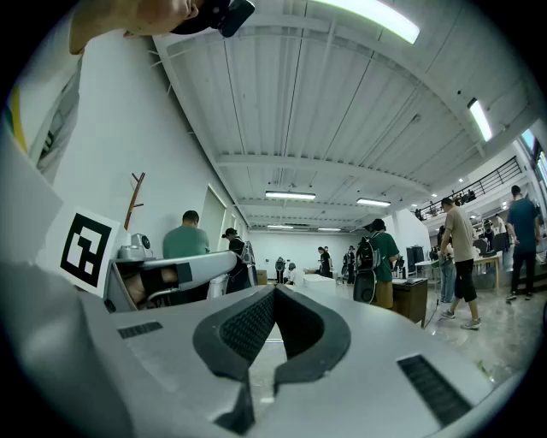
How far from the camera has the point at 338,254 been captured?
5.16m

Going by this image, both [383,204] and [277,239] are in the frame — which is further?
[277,239]

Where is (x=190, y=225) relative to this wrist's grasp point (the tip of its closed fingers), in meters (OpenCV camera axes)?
(-0.978, 0.022, 1.239)

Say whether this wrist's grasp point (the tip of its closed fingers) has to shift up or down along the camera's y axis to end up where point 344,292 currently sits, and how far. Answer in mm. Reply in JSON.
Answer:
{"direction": "down", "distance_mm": 2183}

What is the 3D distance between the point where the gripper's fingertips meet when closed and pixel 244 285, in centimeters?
206.5

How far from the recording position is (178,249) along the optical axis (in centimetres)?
115.5

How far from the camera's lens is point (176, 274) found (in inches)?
3.77

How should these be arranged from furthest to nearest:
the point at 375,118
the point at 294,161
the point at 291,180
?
the point at 291,180 → the point at 294,161 → the point at 375,118

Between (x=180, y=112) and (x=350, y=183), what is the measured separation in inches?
137.18

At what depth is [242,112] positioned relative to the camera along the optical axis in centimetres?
136.9

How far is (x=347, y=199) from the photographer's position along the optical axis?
139.79 inches

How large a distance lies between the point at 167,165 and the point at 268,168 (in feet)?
5.64

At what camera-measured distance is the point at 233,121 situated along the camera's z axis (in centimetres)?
154.0

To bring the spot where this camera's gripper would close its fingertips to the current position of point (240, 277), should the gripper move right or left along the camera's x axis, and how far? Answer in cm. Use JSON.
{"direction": "left", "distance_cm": 52.8}

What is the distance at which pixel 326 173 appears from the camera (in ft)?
8.07

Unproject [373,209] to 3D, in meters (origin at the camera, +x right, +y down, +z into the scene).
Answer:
(3.403, -0.341, 3.874)

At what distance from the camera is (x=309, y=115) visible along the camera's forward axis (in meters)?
1.35

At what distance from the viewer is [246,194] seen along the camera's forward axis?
3.56m

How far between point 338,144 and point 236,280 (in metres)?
2.65

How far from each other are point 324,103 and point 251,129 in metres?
1.02

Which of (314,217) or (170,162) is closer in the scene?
(170,162)

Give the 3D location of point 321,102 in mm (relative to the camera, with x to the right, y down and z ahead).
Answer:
(544, -1362, 1158)

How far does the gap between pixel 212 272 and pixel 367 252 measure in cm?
184.8

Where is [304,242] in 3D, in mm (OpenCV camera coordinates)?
(1220, 974, 5219)

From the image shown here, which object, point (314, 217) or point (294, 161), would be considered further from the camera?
point (314, 217)

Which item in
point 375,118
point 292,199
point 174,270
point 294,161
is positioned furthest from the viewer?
point 292,199

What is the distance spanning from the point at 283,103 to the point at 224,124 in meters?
0.92
